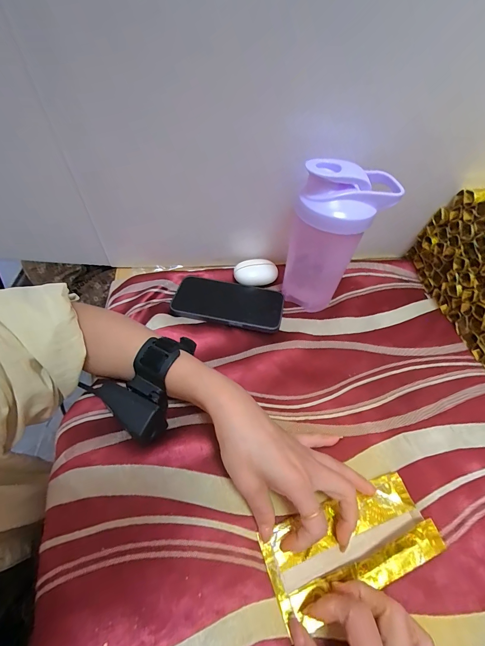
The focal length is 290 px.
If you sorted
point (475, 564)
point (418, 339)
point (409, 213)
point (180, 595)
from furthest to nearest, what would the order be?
point (409, 213), point (418, 339), point (475, 564), point (180, 595)

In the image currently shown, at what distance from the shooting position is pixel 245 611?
215mm

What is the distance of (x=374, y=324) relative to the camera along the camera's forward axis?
40.0 cm

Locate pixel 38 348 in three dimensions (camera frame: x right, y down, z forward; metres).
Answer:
(-0.179, 0.023, 0.257)

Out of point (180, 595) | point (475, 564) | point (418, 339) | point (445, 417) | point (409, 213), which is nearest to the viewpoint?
point (180, 595)

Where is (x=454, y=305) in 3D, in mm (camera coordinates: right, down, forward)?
(297, -24, 410)

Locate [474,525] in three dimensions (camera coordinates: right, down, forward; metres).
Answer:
(0.204, 0.178, 0.257)

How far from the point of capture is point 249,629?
0.690 ft

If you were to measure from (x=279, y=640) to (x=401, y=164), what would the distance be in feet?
1.884

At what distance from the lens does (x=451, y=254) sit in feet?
1.337

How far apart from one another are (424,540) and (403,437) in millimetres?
88

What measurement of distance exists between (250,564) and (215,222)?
16.47 inches

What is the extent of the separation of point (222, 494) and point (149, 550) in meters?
0.069

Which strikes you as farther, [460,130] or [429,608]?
[460,130]

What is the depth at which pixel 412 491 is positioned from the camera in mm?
271

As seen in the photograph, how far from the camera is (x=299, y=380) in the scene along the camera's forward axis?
13.21 inches

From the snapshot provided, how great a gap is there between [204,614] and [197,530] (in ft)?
0.168

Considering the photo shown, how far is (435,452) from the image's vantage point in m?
0.296

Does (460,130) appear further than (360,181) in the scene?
Yes

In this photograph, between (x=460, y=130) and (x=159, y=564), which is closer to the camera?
(x=159, y=564)

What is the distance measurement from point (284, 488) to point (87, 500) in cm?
16.9

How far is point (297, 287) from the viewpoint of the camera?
0.409 metres

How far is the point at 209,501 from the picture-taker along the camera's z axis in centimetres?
25.6
